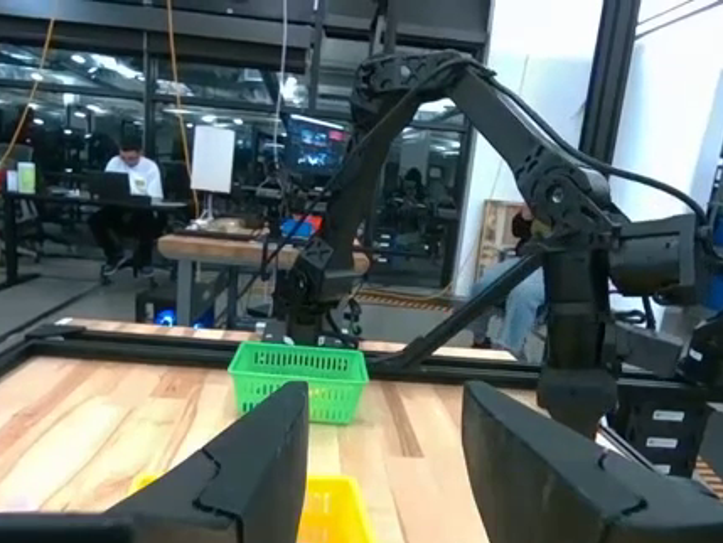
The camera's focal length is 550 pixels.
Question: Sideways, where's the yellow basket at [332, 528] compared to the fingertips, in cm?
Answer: Left: 1.6 cm.

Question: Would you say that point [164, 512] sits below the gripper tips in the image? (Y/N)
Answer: Y.

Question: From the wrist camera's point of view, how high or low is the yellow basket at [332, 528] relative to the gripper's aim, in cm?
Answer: Down: 22.6 cm.

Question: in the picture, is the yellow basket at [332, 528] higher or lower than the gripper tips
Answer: Lower.

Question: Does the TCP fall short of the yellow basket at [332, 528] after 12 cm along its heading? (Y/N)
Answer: Y.

